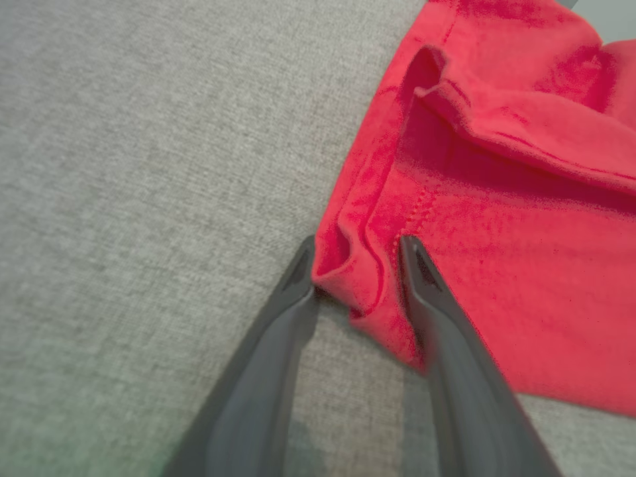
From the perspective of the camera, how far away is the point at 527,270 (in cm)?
9.5

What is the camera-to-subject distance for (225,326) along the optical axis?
0.256 ft

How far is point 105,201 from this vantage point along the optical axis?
85 millimetres

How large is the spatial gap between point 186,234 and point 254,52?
0.249ft

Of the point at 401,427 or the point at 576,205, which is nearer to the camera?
the point at 401,427

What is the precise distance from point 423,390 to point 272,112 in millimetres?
94

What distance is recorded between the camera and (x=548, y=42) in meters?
0.14

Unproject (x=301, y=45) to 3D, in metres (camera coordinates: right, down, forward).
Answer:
(-0.006, -0.076, 0.125)

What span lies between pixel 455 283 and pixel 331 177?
4.9 cm

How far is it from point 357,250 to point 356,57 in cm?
9.0

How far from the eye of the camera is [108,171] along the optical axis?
0.09 metres

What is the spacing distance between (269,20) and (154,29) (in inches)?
1.70

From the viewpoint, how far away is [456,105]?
91 mm

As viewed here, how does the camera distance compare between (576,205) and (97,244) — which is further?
(576,205)

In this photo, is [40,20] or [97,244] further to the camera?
[40,20]

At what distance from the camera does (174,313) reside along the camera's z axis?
7.7 cm

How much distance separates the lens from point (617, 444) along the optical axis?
3.19 inches

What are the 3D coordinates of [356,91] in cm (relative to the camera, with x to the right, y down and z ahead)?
(1.5, -5.6, 12.0)

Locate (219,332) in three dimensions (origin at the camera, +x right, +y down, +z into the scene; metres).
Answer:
(-0.022, 0.021, 0.077)

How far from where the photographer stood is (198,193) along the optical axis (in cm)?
9.0

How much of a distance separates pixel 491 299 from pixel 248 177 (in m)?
0.08
